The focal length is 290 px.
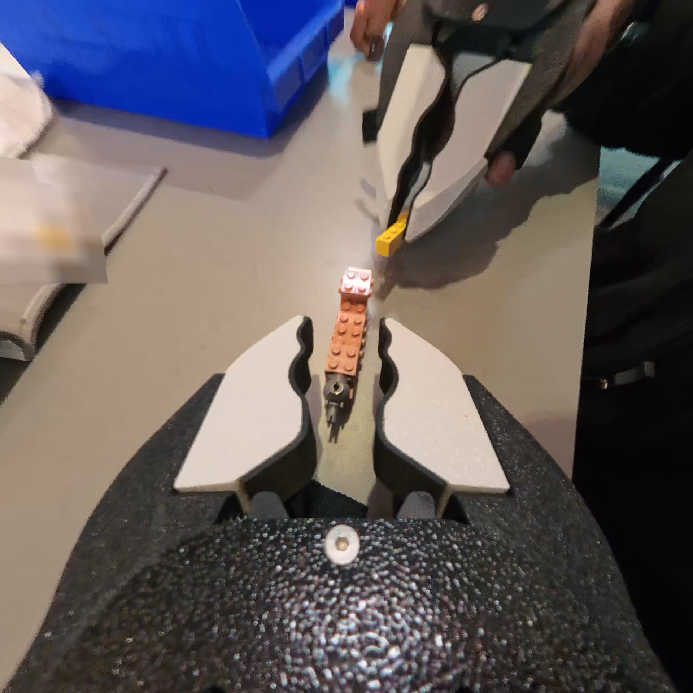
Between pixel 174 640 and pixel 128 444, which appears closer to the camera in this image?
pixel 174 640

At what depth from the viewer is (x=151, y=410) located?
16.7cm

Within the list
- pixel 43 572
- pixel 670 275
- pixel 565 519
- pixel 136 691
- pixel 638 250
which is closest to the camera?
pixel 136 691

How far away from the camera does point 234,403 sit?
0.081 m

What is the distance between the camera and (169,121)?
30.2 cm

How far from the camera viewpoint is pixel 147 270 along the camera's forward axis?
0.213 meters

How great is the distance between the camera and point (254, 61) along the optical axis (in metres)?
0.228

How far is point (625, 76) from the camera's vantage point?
0.240m

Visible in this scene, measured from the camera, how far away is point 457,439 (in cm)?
7.2

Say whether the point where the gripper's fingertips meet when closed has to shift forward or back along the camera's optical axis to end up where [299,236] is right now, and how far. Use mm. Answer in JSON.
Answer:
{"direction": "forward", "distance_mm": 88}

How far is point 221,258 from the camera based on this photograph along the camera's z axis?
22.0 cm

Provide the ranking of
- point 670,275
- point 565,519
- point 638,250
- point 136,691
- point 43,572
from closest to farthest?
point 136,691 < point 565,519 < point 43,572 < point 670,275 < point 638,250

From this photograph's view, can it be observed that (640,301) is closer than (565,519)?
No

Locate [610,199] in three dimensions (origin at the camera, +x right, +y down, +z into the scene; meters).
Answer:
(0.990, -0.550, 1.089)

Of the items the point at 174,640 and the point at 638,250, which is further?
the point at 638,250

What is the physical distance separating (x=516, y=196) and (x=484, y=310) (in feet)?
0.436

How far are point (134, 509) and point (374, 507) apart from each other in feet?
0.380

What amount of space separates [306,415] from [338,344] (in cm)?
8.0

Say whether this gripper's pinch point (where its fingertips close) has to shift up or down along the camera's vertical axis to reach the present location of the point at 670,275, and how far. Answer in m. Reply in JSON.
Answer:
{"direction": "up", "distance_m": 0.027}

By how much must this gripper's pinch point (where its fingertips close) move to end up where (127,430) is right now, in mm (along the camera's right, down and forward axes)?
(-121, 58, 19)

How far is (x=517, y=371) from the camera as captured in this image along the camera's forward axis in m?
0.181

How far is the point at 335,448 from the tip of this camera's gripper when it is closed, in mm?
69

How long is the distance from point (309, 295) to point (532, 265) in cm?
16.9

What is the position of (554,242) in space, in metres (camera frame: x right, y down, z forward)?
(0.165, -0.082, 0.230)

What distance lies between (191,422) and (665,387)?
0.196 m

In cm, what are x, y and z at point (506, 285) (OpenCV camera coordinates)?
(11.6, -4.4, 21.1)

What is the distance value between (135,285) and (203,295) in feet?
0.166
